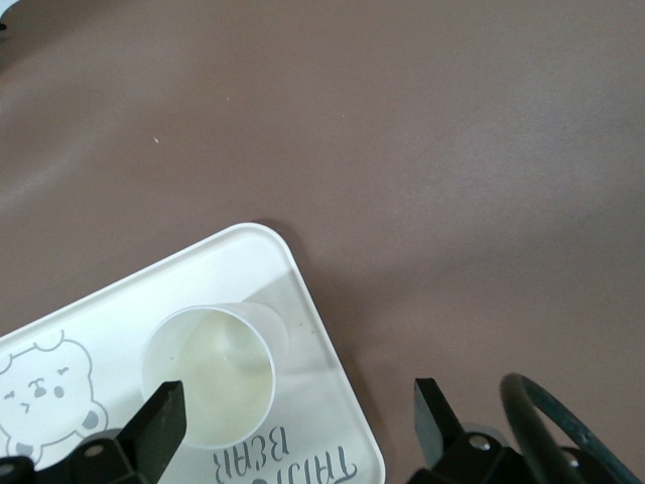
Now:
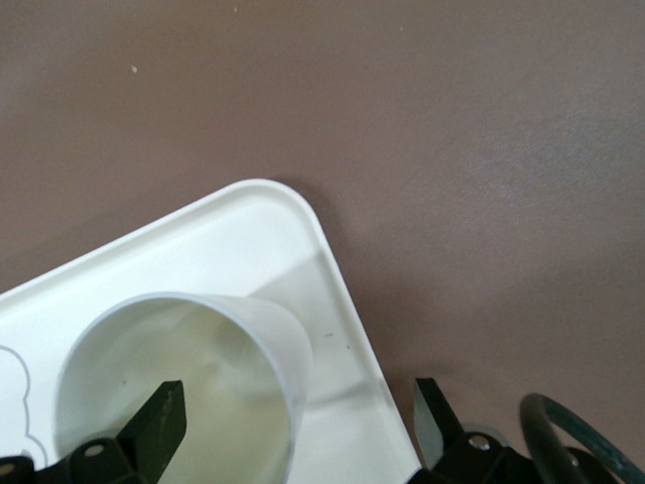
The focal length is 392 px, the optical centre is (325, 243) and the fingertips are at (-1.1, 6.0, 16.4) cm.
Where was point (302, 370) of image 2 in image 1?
[281, 350]
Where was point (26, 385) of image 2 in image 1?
[89, 366]
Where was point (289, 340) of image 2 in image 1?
[273, 329]
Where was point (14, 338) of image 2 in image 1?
[78, 334]
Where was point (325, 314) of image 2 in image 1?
[296, 310]
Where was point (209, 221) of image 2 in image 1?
[213, 251]
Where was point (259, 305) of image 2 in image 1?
[251, 307]
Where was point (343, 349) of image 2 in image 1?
[309, 333]
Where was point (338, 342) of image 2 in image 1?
[305, 329]
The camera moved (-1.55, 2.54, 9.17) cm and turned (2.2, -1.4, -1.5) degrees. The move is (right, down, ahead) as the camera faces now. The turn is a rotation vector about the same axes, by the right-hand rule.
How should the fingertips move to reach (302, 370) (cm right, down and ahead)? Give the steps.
Match in image 1: (281, 350)
Lens distortion: small
Without the rotation = (281, 350) rotated by (-2.2, 1.4, 1.5) degrees = (287, 365)
Disparity in x = 287 - 302 = -15 px
Pixels from centre = 287 - 325 = -38 px
Depth = (focal length · move right - pixels from centre · move ahead) / disparity = (392 · (-1.55) - (-38) · 9.17) / (-15) = (-607.6 - (-348.46)) / (-15) = -259.14 / (-15) = 17.3 cm
Right of the camera = (x - centre x) · depth / focal length = (302 - 325) · 17.3 / 392 = -1.0 cm
Down from the camera = (y - centre y) · depth / focal length = (370 - 243) · 17.3 / 392 = 5.6 cm
From the fingertips = (right, down, depth) - fingertips = (-1.0, 5.6, 17.3) - (-1.1, 6.0, 16.4) = (0.1, -0.4, 0.9) cm
Is that point where the fingertips would close? maybe
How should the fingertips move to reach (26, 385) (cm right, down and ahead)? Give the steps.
Match in image 1: (89, 366)
Lens distortion: small
Without the rotation = (89, 366) rotated by (-2.2, 1.4, 1.5) degrees = (96, 375)
Disparity in x = 96 - 26 = 70 px
Pixels from centre = 96 - 325 = -229 px
Depth = (focal length · move right - pixels from centre · move ahead) / disparity = (392 · (-1.55) - (-229) · 9.17) / 70 = (-607.6 - (-2099.93)) / 70 = 1492.33 / 70 = 21.3 cm
Right of the camera ≈ -16.4 cm
Down from the camera ≈ 7.8 cm
From the fingertips = (right, down, depth) - fingertips = (-16.4, 7.8, 21.3) - (-1.1, 6.0, 16.4) = (-15.3, 1.8, 4.9) cm
Is that point where the fingertips would close? no
